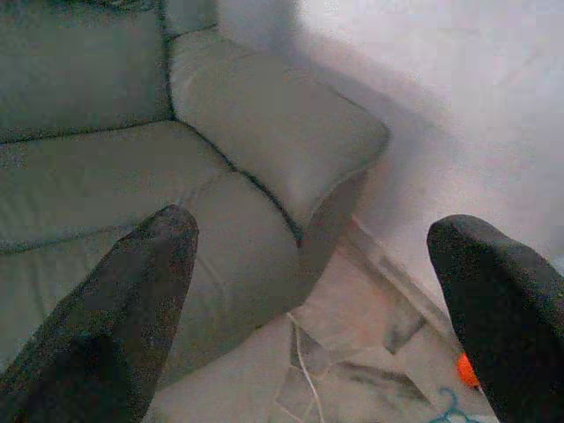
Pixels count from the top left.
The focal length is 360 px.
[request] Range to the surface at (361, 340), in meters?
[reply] Somewhere near 0.985 m.
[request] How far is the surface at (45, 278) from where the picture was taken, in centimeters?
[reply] Looks like 48.4 cm.
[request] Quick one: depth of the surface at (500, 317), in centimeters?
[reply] I'd estimate 6.9 cm.
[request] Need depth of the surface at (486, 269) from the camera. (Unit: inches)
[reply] Estimated at 2.9 in.
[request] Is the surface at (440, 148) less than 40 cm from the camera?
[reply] no
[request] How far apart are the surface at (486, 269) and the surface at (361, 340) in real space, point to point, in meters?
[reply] I get 0.994 m.
